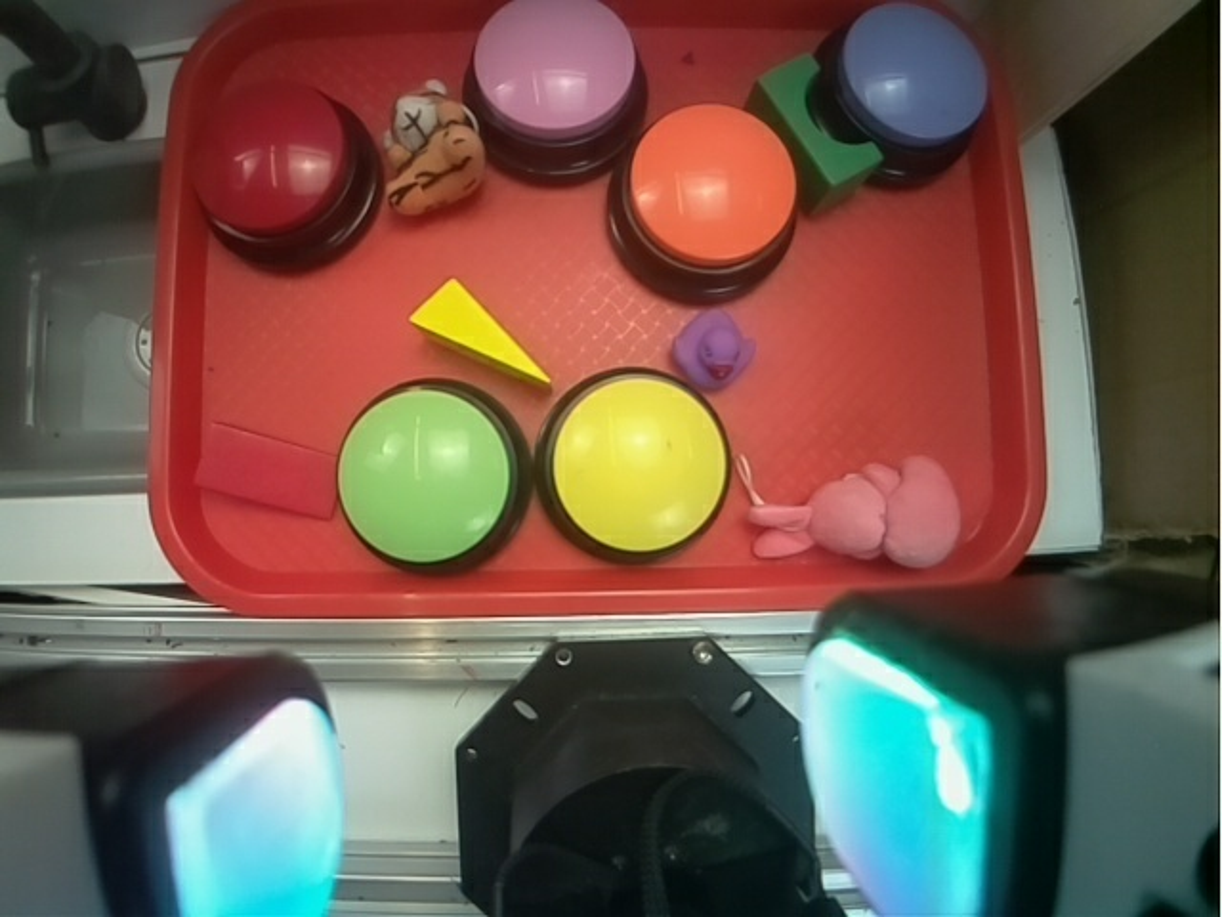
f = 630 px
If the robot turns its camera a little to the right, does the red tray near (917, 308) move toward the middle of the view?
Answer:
Yes.
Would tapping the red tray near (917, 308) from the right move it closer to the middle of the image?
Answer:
Yes.
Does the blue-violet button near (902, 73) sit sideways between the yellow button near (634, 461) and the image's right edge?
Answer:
Yes.
